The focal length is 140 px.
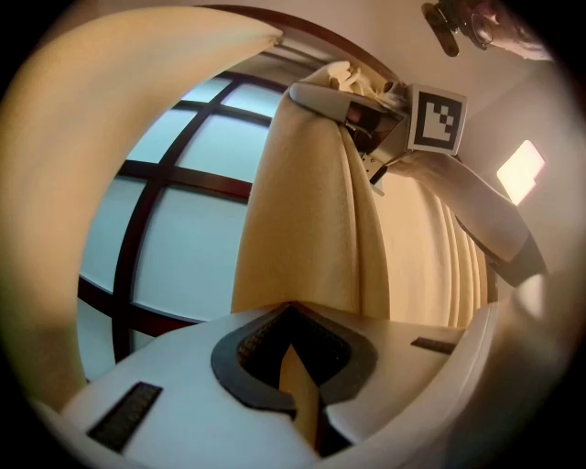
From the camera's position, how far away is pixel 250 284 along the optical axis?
0.108m

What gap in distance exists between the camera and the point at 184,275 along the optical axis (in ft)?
0.626

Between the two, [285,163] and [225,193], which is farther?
[225,193]

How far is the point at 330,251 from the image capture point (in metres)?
0.115

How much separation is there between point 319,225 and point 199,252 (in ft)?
0.674

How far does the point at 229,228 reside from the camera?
238mm

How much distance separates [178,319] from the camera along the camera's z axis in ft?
0.544

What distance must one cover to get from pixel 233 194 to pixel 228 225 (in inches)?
2.57

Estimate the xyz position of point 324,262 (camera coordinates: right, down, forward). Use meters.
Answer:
(0.030, 0.027, 0.113)

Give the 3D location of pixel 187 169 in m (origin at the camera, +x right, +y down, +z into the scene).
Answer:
(-0.214, -0.129, 0.237)

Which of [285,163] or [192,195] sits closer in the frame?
[285,163]

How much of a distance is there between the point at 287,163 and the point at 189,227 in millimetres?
204

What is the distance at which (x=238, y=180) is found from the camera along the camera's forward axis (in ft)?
0.882

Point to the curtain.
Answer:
[307, 230]

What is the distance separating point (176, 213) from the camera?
21.1cm

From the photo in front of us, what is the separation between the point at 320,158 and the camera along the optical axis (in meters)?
0.131

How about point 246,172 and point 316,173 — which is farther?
point 246,172

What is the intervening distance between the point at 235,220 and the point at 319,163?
18.1 centimetres
